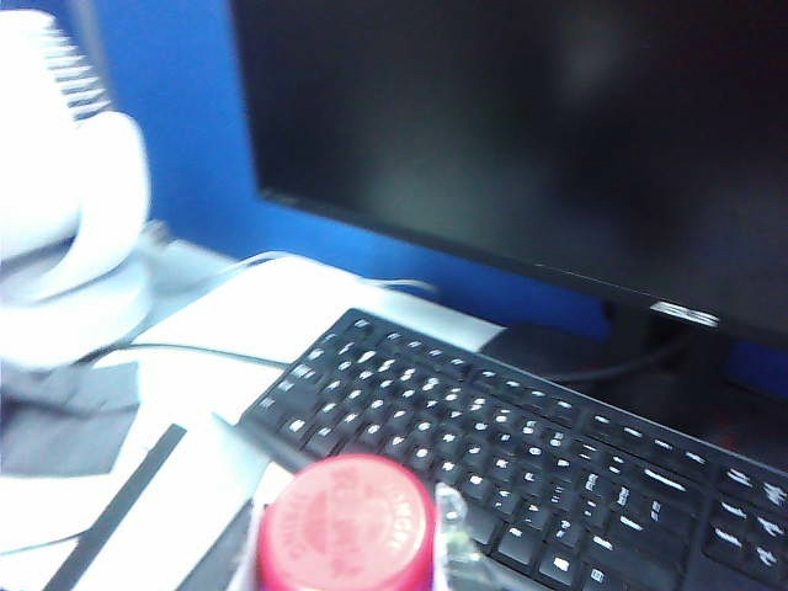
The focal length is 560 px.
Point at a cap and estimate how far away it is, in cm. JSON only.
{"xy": [346, 522], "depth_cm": 8.6}
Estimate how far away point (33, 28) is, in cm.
41.6
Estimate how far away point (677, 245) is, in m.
0.29
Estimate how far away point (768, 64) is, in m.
0.23
